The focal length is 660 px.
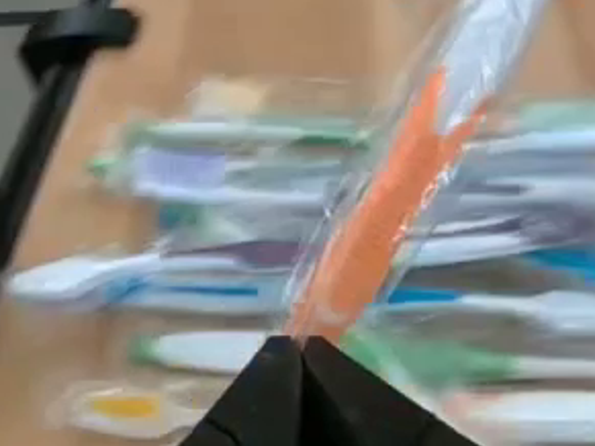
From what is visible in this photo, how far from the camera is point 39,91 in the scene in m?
0.310

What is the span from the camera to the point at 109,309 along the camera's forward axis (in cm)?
22.6

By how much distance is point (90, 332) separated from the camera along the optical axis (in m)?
0.221

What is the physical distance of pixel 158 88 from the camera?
303mm

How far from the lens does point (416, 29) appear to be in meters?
0.319

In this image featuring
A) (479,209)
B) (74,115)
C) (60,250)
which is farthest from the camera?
(74,115)

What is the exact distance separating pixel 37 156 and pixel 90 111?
33mm

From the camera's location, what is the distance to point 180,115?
0.290m

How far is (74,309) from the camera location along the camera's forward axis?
22.8 centimetres

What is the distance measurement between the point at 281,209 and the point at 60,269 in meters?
0.074

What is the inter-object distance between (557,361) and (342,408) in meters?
0.142

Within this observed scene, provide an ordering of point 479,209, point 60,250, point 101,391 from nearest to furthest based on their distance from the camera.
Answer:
1. point 101,391
2. point 479,209
3. point 60,250

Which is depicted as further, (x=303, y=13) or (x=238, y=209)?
(x=303, y=13)

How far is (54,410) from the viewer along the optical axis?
8.02 inches

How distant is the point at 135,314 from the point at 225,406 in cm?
15.5

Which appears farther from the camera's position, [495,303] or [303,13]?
[303,13]

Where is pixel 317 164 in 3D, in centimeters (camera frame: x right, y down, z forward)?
(0.6, -2.0, 23.6)

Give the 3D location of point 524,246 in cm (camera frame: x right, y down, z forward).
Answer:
(6.7, 0.7, 20.5)

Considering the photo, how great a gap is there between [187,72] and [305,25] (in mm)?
63

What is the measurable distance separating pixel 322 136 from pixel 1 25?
1.804 metres

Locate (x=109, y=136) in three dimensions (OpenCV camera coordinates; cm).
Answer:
(-8.3, -3.8, 28.5)

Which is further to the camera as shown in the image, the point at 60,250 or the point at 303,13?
the point at 303,13

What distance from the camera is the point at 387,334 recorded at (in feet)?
0.673
